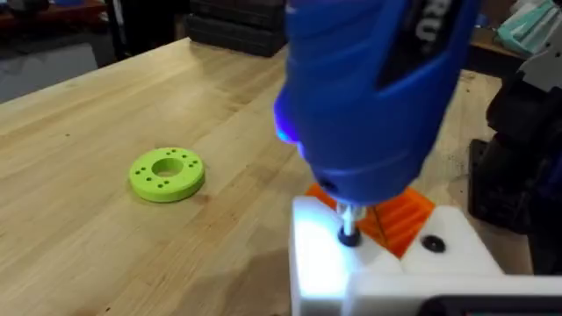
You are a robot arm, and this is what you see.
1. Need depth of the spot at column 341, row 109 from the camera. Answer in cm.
About 9.9 centimetres
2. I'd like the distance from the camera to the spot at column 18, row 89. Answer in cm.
About 130.3 centimetres
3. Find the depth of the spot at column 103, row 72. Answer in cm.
About 63.9 centimetres
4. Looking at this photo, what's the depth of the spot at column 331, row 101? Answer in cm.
About 10.0 centimetres
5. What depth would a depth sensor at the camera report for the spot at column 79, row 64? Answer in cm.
About 143.1 centimetres
